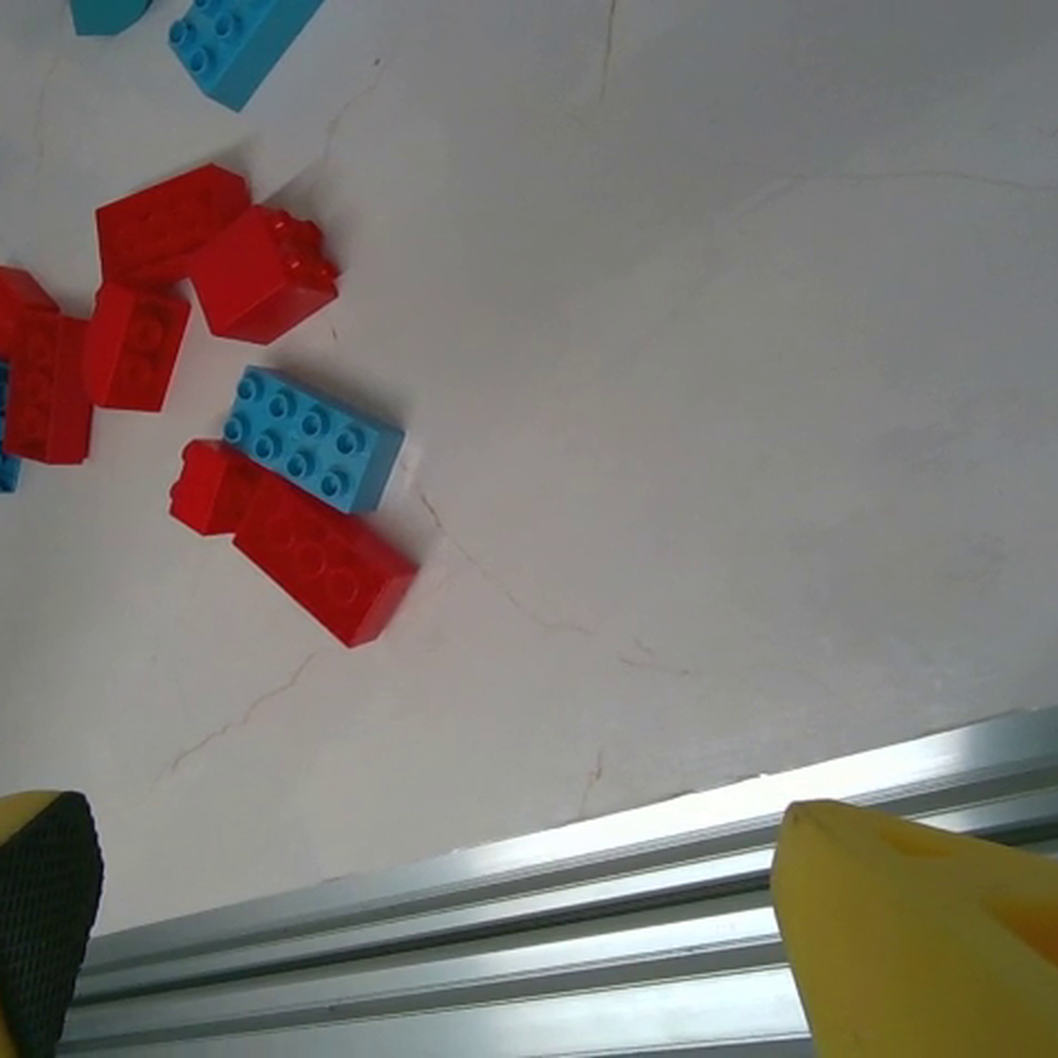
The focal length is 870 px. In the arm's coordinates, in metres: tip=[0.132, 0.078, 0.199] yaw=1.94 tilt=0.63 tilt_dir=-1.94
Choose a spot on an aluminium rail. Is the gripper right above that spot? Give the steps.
Aluminium rail: pixel (605, 926)
Spot straight below the gripper: (731, 609)
Error right in the image: about -0.039 m
Error up in the image: about -0.111 m
Image right, in the arm's axes = (cos(yaw), sin(yaw)) = (cos(1.94), sin(1.94)) = (-0.361, 0.933)
Image up, in the arm's axes = (-sin(yaw), cos(yaw)) = (-0.933, -0.361)
Move = error right * image right + error up * image up = -0.039 * (-0.361, 0.933) + (-0.111) * (-0.933, -0.361) = (0.118, 0.004) m
Target = tip + move = (0.132, 0.078) + (0.118, 0.004) = (0.250, 0.082) m
Length of the move = sqrt(0.118^2 + 0.004^2) = 0.118 m
Lined up (within 0.02 m)? 0.118 >= 0.02, so no
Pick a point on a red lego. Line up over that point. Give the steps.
Red lego: pixel (327, 569)
Spot straight below the gripper: (731, 609)
Error right in the image: about -0.134 m
Error up in the image: about 0.007 m
Image right, in the arm's axes = (cos(yaw), sin(yaw)) = (cos(1.94), sin(1.94)) = (-0.361, 0.933)
Image up, in the arm's axes = (-sin(yaw), cos(yaw)) = (-0.933, -0.361)
Move = error right * image right + error up * image up = -0.134 * (-0.361, 0.933) + 0.007 * (-0.933, -0.361) = (0.042, -0.128) m
Target = tip + move = (0.132, 0.078) + (0.042, -0.128) = (0.174, -0.050) m
Length of the move = sqrt(0.042^2 + (-0.128)^2) = 0.135 m
Lined up before the move (within 0.02 m)? 0.135 >= 0.02, so no
